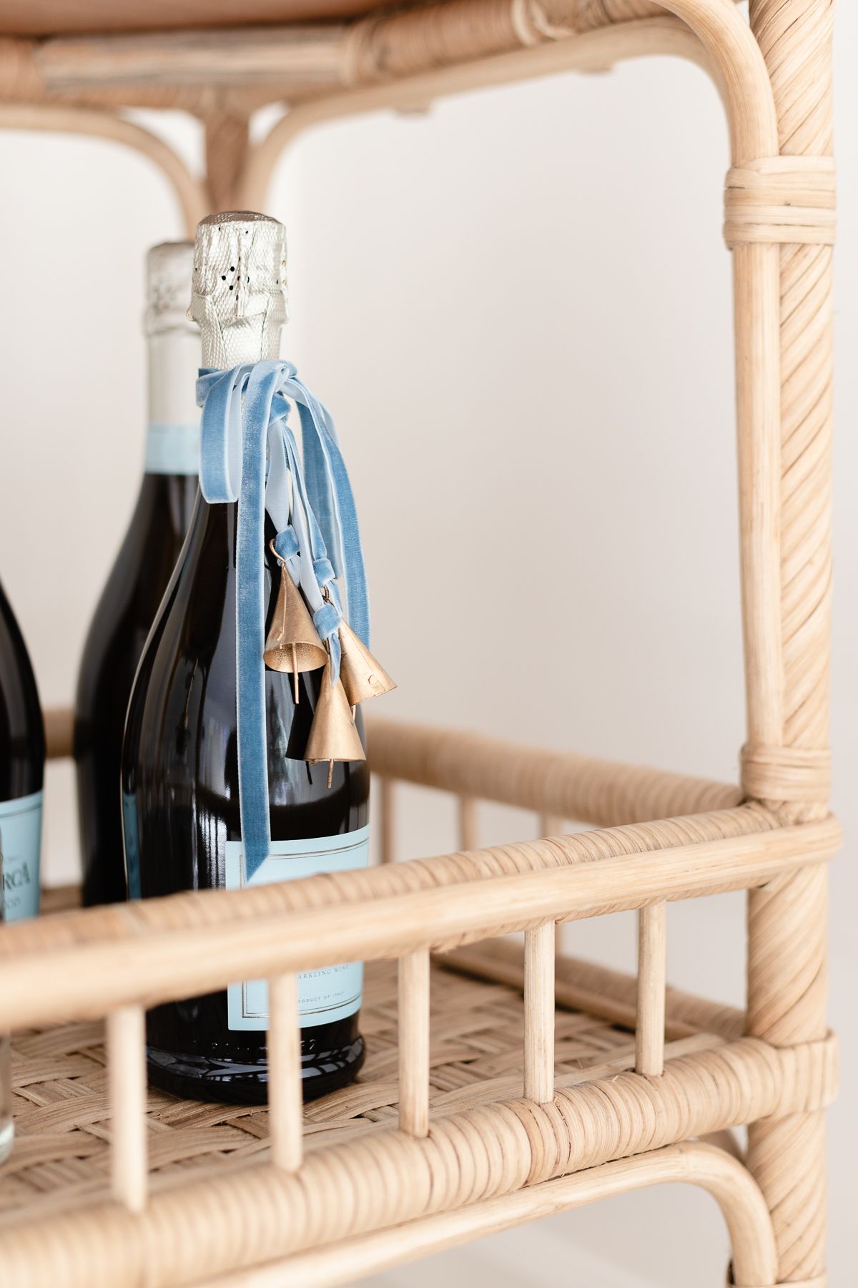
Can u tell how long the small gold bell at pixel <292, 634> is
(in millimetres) 44 millimeters
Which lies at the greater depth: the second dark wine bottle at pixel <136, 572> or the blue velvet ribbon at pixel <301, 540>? the second dark wine bottle
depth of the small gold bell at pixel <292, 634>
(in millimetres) 682 millimeters
